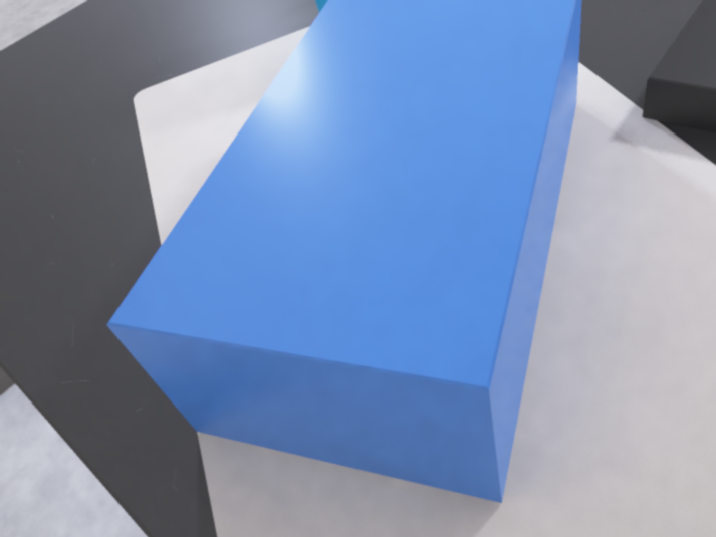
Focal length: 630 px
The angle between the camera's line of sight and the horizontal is 46°.
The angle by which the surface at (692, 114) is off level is 90°.
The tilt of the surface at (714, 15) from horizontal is 0°.
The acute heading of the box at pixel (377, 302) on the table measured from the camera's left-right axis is 71°.
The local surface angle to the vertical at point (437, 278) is 90°.
